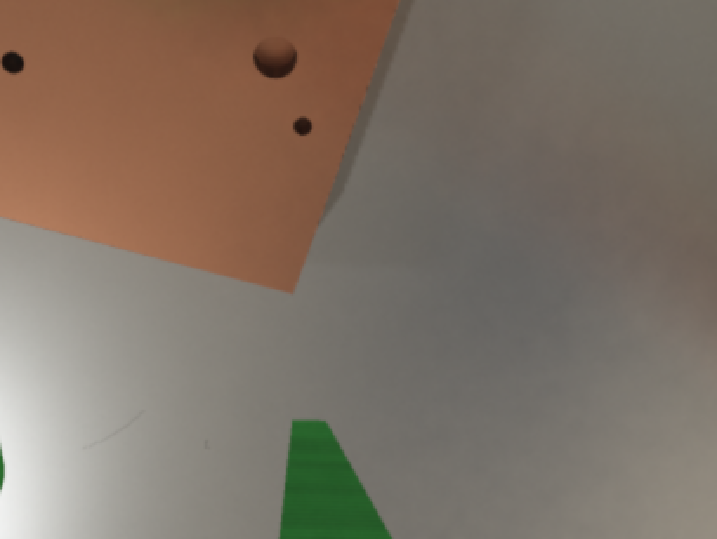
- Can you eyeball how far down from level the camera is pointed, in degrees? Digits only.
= 62
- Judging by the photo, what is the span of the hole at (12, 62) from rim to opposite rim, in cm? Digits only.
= 0.6
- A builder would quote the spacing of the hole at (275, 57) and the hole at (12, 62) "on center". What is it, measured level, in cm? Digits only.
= 7.4
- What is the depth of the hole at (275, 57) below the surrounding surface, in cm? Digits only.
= 1.1
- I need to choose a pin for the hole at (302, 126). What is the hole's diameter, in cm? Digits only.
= 0.6
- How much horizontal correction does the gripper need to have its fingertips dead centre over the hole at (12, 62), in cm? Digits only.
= 5.9
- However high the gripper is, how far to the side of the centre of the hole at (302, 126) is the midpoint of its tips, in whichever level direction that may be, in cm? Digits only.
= 3.9
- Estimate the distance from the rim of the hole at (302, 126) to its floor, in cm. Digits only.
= 0.9
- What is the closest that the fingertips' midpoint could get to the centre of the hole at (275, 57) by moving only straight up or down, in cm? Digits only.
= 1.9
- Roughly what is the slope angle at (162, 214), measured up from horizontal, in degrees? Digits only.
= 0
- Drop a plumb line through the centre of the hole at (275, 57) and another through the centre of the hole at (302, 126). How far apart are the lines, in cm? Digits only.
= 2.2
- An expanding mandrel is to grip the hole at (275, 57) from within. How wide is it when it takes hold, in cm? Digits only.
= 1.2
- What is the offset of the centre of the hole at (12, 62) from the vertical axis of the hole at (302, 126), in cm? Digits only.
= 8.4
